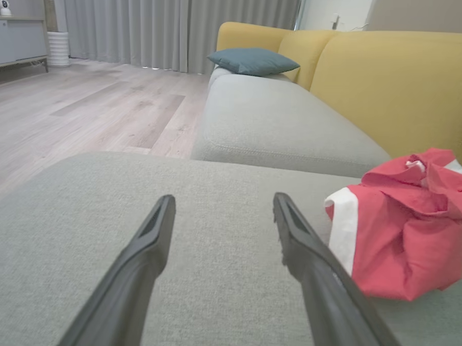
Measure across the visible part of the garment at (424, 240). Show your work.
Real size: about 12.7 cm
Edges: (378, 166), (451, 284)
Size in the image = sqrt((451 - 378)^2 + (284 - 166)^2) = 139 px
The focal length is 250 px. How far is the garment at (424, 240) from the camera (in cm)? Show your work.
Distance = focal length * real size / size in the image = 250 * 12.7 / 139 = 22.8 cm
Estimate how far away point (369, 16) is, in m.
1.535
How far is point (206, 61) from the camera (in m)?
3.476
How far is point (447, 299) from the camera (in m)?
0.237
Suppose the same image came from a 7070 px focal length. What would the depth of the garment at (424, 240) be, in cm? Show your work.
Distance = focal length * real size / size in the image = 7070 * 12.7 / 139 = 646.0 cm
